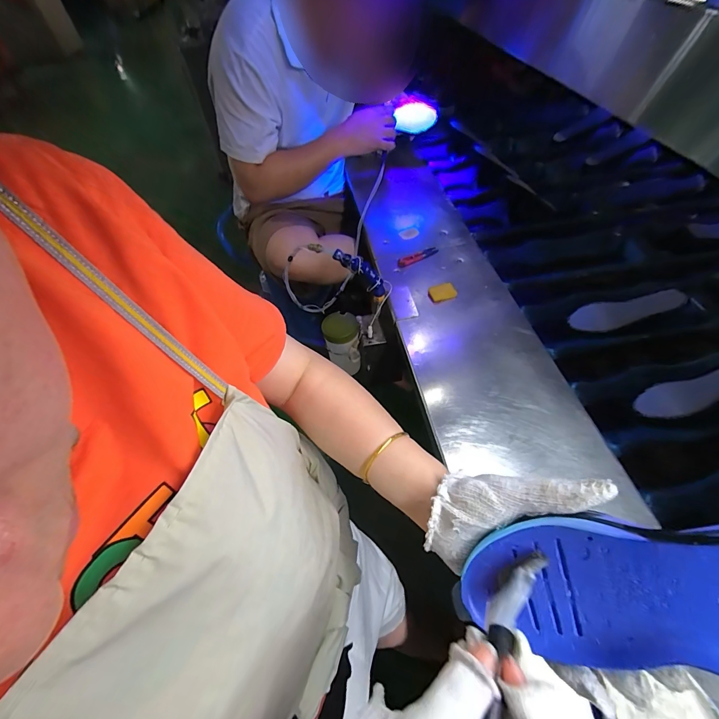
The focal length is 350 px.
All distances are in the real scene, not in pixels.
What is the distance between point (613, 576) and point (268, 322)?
0.303 m

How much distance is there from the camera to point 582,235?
2.911ft

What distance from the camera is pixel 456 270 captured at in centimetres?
75.9

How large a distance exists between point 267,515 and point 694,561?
24.0cm

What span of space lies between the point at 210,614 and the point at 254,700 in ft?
0.307

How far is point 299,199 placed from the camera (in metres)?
1.000

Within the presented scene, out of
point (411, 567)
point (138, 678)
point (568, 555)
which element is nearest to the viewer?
point (138, 678)

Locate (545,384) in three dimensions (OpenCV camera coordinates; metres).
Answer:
(0.306, 0.041, 0.575)

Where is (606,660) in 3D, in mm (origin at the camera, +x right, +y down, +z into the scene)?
(149, 182, 211)

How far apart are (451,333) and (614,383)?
305mm

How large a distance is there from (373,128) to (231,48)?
1.062ft

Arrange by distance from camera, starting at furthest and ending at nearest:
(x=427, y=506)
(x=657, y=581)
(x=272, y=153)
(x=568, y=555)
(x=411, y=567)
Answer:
(x=272, y=153) → (x=411, y=567) → (x=427, y=506) → (x=568, y=555) → (x=657, y=581)

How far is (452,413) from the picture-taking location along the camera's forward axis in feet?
1.838

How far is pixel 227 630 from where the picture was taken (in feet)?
0.615

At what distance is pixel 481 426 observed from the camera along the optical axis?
0.537 m

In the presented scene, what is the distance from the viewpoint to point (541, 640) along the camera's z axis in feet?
0.773

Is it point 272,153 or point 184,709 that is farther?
point 272,153

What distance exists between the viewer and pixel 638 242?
0.859 meters

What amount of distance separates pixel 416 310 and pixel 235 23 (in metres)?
0.666

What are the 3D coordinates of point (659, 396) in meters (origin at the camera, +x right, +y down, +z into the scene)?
(0.503, 0.062, 0.586)

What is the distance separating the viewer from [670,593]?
19.8 centimetres

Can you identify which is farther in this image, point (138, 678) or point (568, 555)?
point (568, 555)

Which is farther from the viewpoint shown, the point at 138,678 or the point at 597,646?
the point at 597,646
